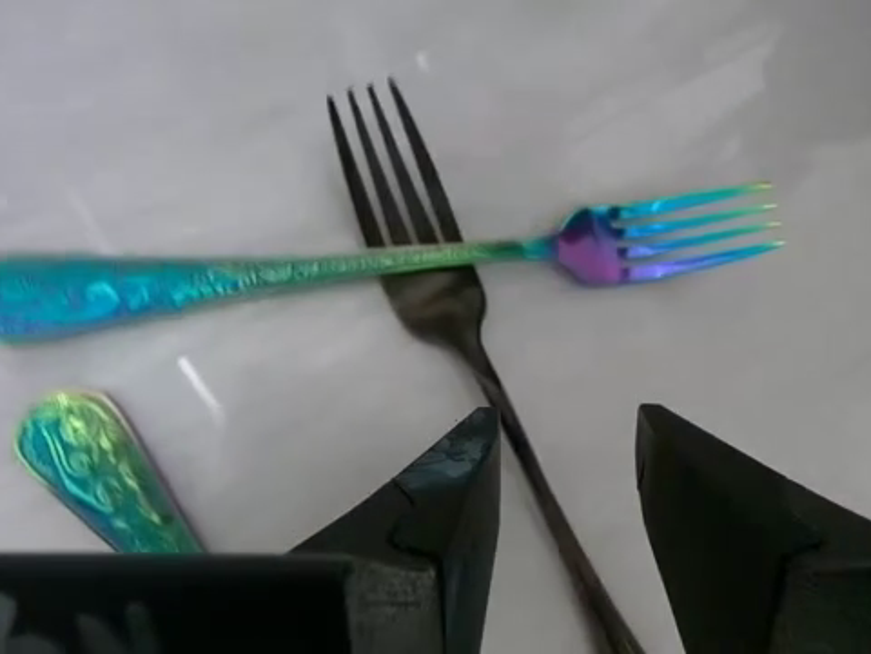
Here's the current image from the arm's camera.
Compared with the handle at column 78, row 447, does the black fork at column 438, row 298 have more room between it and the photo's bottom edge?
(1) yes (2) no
1
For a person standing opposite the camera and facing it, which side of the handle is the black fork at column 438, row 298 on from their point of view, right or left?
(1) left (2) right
1
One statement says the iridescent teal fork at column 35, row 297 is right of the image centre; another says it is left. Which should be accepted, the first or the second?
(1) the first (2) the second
2
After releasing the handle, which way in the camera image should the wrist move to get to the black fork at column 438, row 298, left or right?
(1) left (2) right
2
